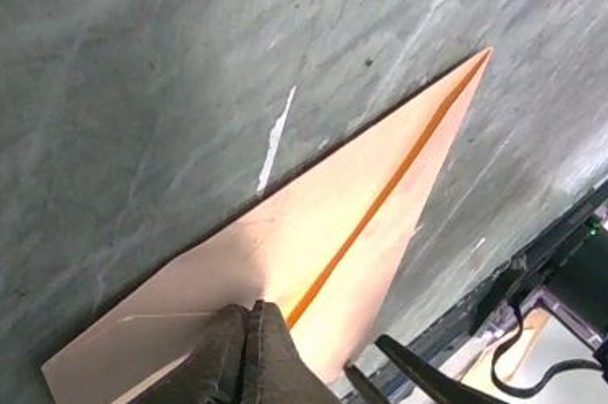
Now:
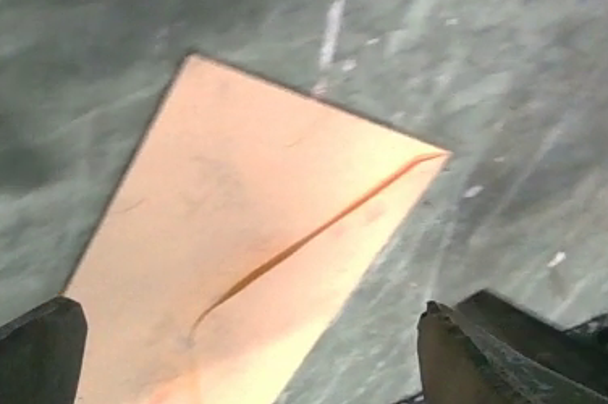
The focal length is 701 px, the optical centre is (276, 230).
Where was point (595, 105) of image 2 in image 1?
[546, 103]
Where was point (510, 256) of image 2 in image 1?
[438, 262]
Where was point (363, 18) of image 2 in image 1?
[314, 122]
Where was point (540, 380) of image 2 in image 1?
on the gripper
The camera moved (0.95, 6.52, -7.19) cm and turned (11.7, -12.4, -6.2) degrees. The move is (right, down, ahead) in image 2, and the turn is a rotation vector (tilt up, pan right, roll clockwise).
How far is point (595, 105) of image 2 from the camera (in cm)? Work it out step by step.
Same point in image 1: (546, 103)
Lens distortion: small
With the camera's turn undone = (546, 103) rotated by (-11.7, 12.4, 6.2) degrees = (740, 283)
Shift in y = 283 - 105 = 178 px
Pixels from centre = 283 - 230 = 53 px
Depth = (focal length * move down - pixels from centre * move ahead) / shift = (701 * 6.52 - 53 * (-7.19)) / 178 = (4570.52 - (-381.07)) / 178 = 4951.59 / 178 = 27.8 cm
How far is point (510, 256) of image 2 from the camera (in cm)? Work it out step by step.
Same point in image 1: (438, 262)
Lens distortion: small
With the camera's turn undone = (438, 262) rotated by (-11.7, 12.4, 6.2) degrees = (605, 446)
Shift in y = 446 - 256 = 190 px
Pixels from centre = 446 - 230 = 216 px
Depth = (focal length * move down - pixels from centre * move ahead) / shift = (701 * 6.52 - 216 * (-7.19)) / 190 = (4570.52 - (-1553.04)) / 190 = 6123.56 / 190 = 32.2 cm
